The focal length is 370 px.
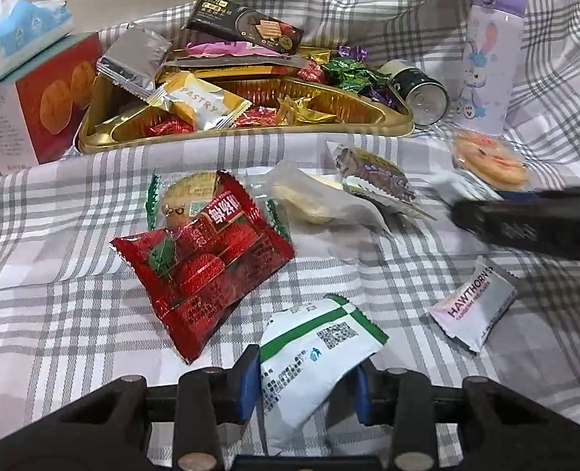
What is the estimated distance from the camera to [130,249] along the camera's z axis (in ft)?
0.485

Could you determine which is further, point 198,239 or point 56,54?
point 56,54

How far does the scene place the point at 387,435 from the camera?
13.5 cm

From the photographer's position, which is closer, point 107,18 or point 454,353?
point 454,353

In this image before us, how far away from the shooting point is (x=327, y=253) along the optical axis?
0.211 meters

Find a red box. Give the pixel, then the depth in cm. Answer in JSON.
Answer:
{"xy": [37, 99], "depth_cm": 24.9}

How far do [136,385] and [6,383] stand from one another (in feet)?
0.390

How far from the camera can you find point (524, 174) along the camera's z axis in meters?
0.269

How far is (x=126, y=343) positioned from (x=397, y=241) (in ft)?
0.548

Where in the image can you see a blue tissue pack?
(2, 40)

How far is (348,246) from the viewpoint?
0.217 meters

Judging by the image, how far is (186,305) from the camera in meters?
0.155

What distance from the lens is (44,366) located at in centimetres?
14.6

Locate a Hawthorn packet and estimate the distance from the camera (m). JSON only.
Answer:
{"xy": [476, 304], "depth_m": 0.177}

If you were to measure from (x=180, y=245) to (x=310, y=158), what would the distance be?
14.5 centimetres

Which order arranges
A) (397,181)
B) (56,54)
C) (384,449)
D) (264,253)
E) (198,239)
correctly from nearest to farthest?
(384,449), (198,239), (264,253), (397,181), (56,54)

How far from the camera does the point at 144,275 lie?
14.8cm

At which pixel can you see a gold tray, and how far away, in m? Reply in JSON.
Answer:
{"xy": [253, 131], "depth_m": 0.269}

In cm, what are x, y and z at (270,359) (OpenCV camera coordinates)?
(-0.7, 4.5, 12.8)

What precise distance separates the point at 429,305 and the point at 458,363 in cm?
3.8

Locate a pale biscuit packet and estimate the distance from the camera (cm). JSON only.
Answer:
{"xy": [318, 193], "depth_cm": 21.3}

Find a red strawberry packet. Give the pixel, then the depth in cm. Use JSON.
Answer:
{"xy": [204, 257], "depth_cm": 16.0}

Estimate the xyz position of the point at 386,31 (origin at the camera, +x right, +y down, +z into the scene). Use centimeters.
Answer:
(11.8, -26.2, 40.4)
